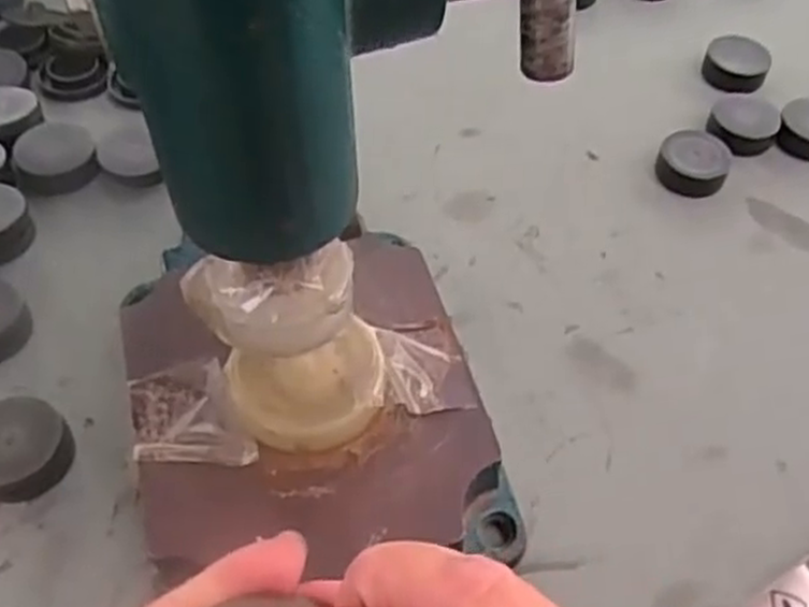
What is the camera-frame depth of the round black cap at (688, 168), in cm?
39.4
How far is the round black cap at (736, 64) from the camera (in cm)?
44.2
